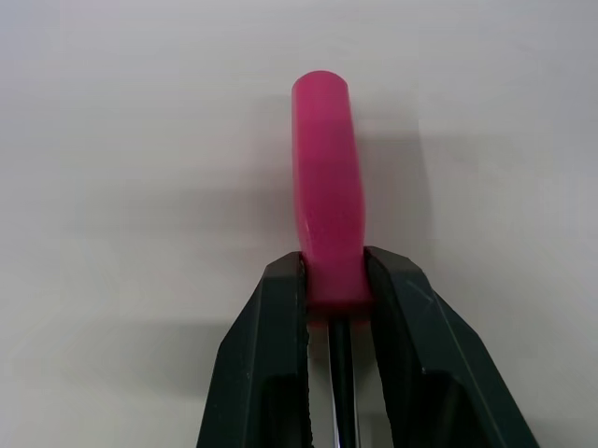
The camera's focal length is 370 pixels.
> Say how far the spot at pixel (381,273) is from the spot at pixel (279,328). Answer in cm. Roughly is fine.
3 centimeters.
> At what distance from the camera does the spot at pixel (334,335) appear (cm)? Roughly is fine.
8 centimeters.
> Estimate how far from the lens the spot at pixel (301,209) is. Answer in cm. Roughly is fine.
9 centimeters.
